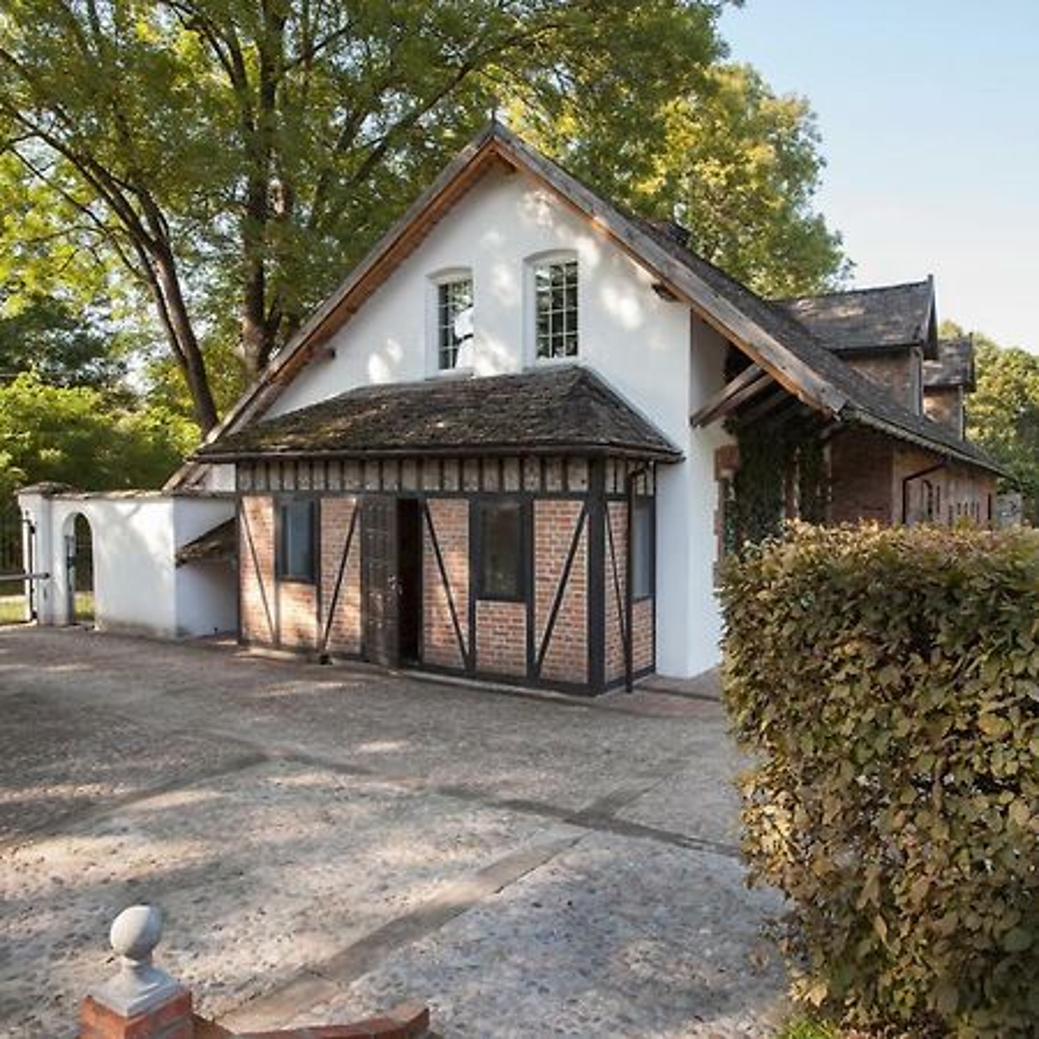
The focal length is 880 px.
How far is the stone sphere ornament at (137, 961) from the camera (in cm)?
280.9
